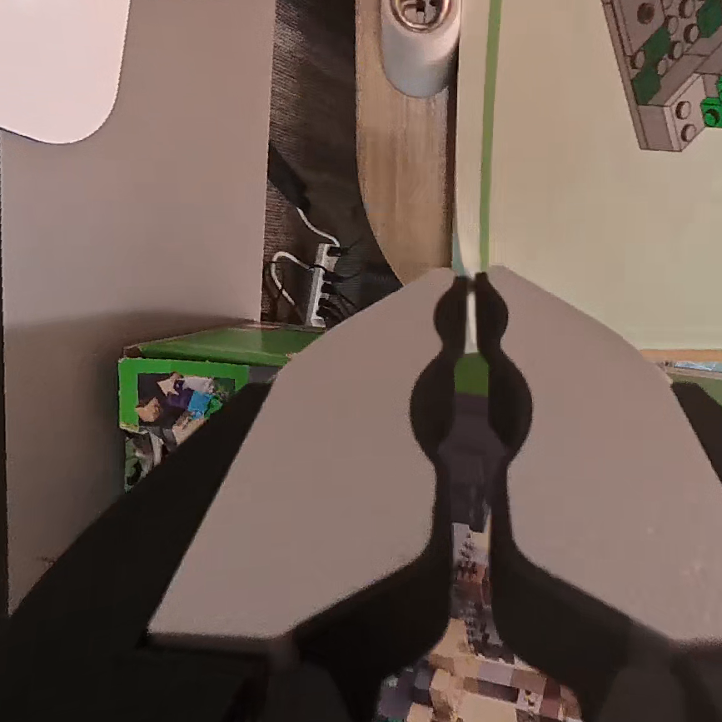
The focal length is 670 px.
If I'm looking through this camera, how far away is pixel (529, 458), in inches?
About 3in
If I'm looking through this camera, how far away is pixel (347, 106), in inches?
About 70in
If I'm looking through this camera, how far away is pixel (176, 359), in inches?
About 11in
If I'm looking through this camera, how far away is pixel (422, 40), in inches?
About 5in
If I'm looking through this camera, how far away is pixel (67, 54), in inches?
About 10in
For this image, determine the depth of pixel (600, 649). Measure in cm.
About 7cm
